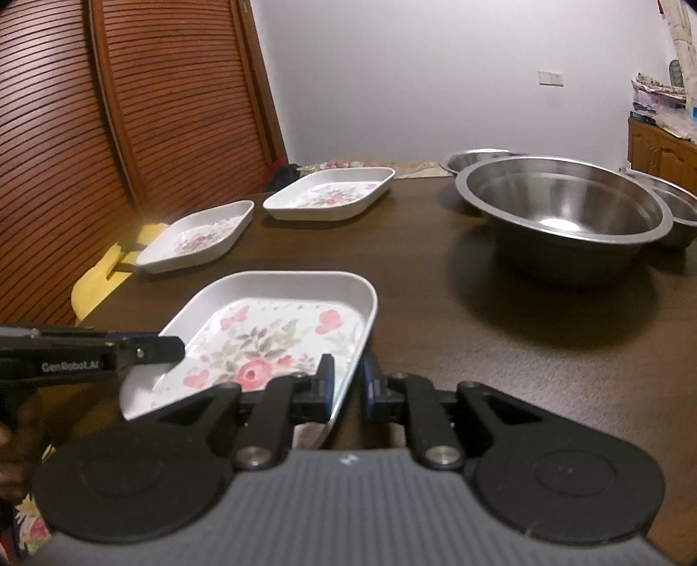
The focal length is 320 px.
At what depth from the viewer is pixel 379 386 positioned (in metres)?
0.10

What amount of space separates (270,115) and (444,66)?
46.61 inches

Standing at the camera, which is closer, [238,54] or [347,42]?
[238,54]

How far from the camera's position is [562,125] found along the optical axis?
1570 millimetres

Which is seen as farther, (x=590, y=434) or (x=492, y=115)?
(x=492, y=115)

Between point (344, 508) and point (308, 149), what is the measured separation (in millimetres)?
2509

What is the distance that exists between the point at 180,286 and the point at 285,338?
0.18 metres

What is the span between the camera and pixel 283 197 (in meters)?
0.41

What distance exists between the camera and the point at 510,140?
1.77 m

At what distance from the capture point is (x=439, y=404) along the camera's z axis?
3.14 inches

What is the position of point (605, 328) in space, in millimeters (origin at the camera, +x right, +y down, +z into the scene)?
(154, 26, 150)

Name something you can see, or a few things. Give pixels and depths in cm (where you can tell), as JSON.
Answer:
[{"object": "smaller steel bowl", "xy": [677, 211]}, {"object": "large steel bowl", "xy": [562, 213], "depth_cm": 25.0}]

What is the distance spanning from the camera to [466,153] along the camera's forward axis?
37.2 cm

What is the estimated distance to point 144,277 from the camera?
0.34m

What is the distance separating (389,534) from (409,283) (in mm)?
197

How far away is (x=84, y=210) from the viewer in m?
0.62

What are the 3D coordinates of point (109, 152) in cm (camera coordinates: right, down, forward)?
(-68.6, -37.7, 66.2)

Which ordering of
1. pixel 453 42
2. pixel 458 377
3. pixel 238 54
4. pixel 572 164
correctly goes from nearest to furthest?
pixel 458 377 < pixel 572 164 < pixel 238 54 < pixel 453 42
